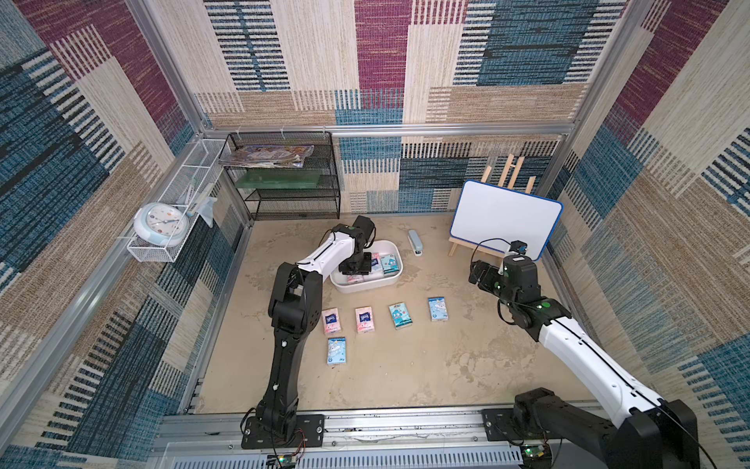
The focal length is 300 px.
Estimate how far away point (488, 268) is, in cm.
73.9
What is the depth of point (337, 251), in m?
0.683
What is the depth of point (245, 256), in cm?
110.7
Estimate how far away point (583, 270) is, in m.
0.970
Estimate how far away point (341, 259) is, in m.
0.715
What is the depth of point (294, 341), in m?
0.599
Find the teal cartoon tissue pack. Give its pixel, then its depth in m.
(400, 317), 0.916 m
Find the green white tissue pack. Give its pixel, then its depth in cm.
(389, 262), 104.2 cm
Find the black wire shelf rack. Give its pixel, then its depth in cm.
(322, 203), 121.4 cm
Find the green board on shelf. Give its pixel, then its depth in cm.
(252, 178), 100.5 cm
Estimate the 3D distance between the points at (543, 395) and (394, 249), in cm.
58.4
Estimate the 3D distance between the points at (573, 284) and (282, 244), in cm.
106.1
